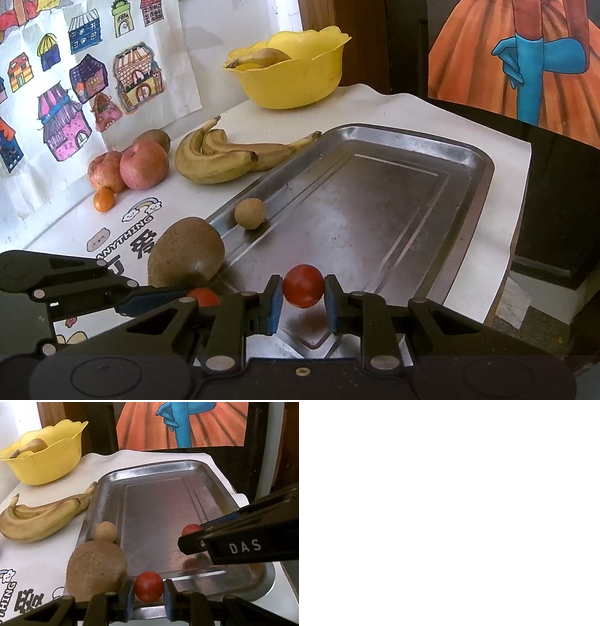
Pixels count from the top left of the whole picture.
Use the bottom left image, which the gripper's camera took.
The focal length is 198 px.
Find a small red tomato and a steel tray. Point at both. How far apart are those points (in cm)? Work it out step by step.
Small red tomato: at (148, 586), depth ≈ 13.9 cm
Steel tray: at (163, 477), depth ≈ 35.4 cm
Gap in the image plane ≈ 14.8 cm
Depth gap = 35.4 - 13.9 = 21.5 cm
Distance = sqrt(gap in the image plane^2 + depth gap^2) = sqrt(14.8^2 + 21.5^2) = 26.1 cm
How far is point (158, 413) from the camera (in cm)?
66.3
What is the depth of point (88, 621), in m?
0.073
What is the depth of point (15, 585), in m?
0.194
